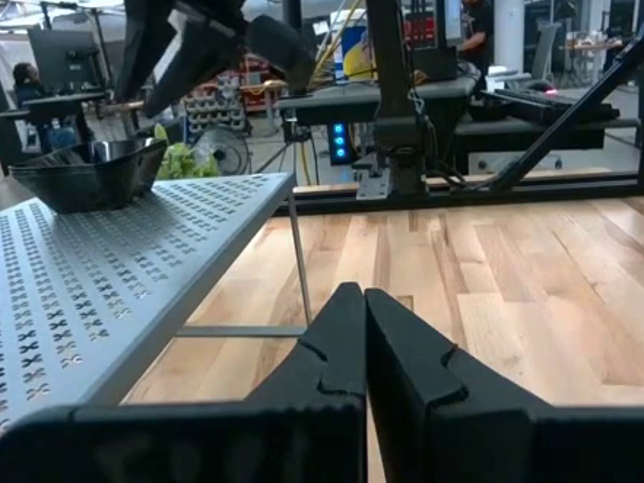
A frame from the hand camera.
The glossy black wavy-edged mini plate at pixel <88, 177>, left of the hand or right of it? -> left
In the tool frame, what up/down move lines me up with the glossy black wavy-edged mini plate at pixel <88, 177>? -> 2.2 cm down
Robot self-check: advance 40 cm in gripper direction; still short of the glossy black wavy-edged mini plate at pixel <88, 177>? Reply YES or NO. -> NO
